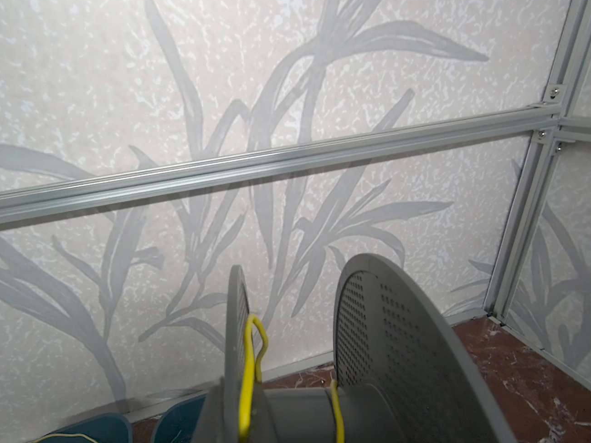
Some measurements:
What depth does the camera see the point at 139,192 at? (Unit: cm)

Approximately 35.9 cm.

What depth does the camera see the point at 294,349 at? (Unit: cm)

Approximately 61.9 cm.

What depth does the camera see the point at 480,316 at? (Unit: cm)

Approximately 76.3 cm.

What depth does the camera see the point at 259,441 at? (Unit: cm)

Approximately 6.8 cm.

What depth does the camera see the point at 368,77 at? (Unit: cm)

Approximately 48.2 cm.

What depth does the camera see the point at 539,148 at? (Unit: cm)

Approximately 64.4 cm.

